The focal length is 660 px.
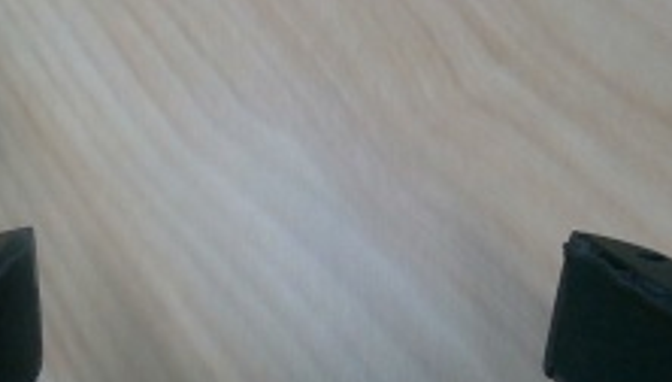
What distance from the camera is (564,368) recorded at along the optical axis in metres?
0.10

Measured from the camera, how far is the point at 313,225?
15.3cm

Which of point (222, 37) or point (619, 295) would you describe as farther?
point (222, 37)

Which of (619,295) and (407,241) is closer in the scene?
(619,295)

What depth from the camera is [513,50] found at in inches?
7.57

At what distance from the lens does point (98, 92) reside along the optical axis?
0.545ft

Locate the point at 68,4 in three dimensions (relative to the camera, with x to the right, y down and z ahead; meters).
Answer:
(-0.076, -0.053, 0.182)

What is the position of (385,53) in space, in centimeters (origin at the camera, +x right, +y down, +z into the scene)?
(1.3, -3.7, 18.6)

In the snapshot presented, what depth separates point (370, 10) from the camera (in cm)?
19.5

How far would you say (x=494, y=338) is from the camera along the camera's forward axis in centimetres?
14.4

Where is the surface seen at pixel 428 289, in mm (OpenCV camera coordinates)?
(20, 22, 148)

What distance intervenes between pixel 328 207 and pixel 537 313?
5.1cm

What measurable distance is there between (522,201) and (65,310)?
108mm

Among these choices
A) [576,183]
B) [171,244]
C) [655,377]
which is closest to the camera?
[655,377]

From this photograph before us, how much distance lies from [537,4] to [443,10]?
0.090 ft

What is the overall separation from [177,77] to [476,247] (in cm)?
8.6

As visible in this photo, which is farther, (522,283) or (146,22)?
(146,22)

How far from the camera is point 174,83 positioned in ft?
0.56

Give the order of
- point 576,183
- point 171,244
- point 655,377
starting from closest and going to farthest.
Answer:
1. point 655,377
2. point 171,244
3. point 576,183

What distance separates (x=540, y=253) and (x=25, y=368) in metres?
0.12

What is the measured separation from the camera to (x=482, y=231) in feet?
0.52

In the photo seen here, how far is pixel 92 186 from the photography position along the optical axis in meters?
0.15

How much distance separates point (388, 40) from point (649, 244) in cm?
8.2
